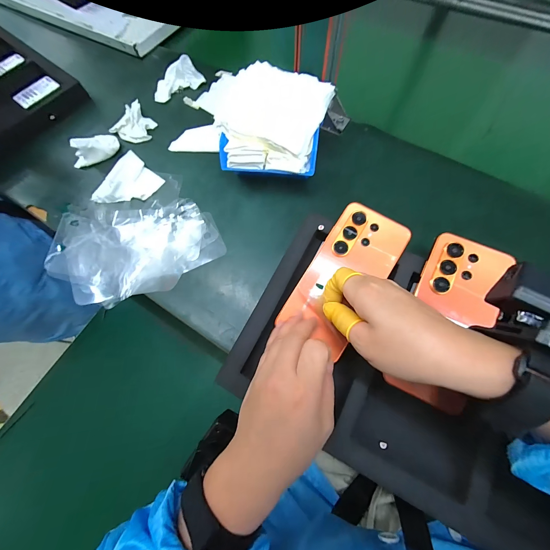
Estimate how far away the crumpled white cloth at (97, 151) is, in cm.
37.9
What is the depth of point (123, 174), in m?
0.36
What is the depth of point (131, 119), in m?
0.40
